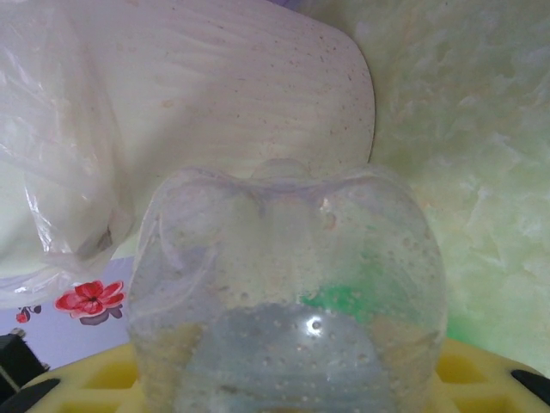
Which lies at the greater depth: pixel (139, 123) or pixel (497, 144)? pixel (497, 144)
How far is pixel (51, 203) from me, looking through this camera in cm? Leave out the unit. 17
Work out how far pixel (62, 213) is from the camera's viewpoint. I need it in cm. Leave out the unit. 18
